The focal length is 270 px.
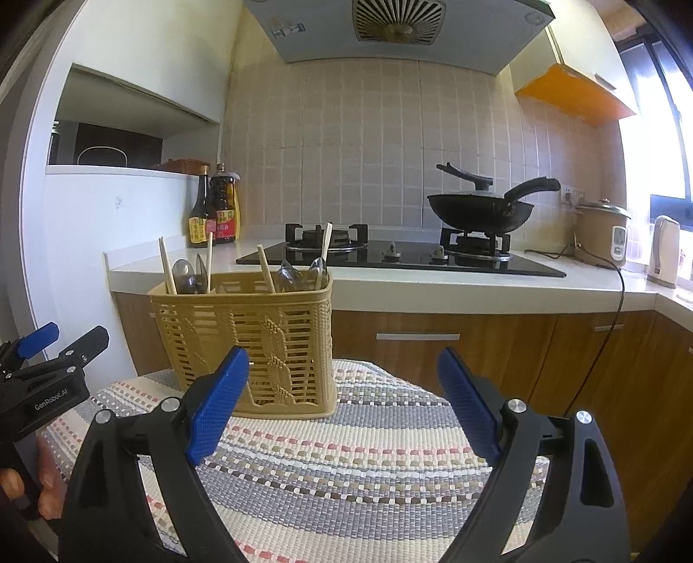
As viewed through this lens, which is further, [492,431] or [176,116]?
[176,116]

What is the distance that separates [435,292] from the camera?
393 mm

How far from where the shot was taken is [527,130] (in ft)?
2.587

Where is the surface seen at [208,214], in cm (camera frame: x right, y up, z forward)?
(-43.9, 21.9, 75.7)

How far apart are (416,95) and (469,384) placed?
107.5 cm

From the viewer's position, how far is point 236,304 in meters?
0.214

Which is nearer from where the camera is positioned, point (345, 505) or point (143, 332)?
point (345, 505)

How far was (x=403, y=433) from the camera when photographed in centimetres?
23.4

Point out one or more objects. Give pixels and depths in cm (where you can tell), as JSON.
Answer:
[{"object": "black wok", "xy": [481, 210], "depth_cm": 55.5}, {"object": "gas hob", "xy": [399, 256], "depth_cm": 52.5}, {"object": "rice cooker", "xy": [602, 232]}, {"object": "kettle", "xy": [665, 251]}, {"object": "white kitchen counter", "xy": [433, 282], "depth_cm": 39.3}]

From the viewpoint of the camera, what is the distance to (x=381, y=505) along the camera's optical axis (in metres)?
0.155

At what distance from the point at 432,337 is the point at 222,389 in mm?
389

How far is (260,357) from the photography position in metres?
0.232

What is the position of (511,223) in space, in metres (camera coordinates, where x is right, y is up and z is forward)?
(0.414, 0.149, 0.563)

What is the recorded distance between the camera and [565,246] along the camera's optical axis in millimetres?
883

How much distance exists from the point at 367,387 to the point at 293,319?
147 millimetres

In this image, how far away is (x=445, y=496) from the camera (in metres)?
0.155

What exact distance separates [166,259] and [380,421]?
292mm

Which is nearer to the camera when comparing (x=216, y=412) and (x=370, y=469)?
(x=216, y=412)
